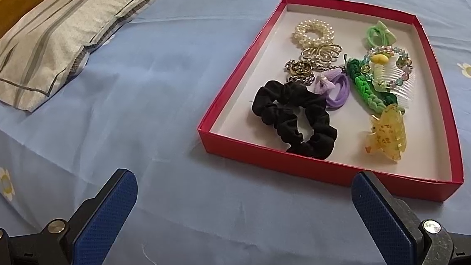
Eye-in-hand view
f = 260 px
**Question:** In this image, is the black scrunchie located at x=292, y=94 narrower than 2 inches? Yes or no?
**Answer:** No

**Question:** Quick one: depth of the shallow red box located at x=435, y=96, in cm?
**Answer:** About 21.8 centimeters

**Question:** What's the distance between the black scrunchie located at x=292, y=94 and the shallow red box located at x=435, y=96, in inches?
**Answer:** About 6.3 inches

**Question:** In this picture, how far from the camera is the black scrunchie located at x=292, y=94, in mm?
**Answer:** About 230 millimeters

